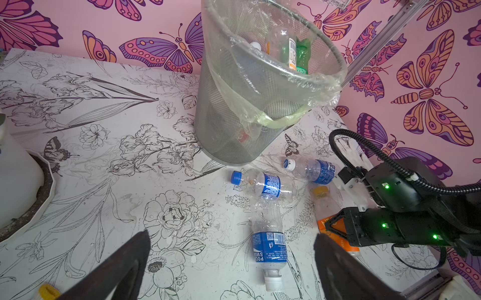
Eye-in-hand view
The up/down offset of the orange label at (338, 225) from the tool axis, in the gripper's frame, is 243 millimetres down.
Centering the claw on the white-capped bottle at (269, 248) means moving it 71 millimetres to the right and 217 millimetres down.
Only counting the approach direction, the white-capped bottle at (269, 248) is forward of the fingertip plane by 141 millimetres.
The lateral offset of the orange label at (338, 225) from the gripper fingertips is 247 millimetres to the right.
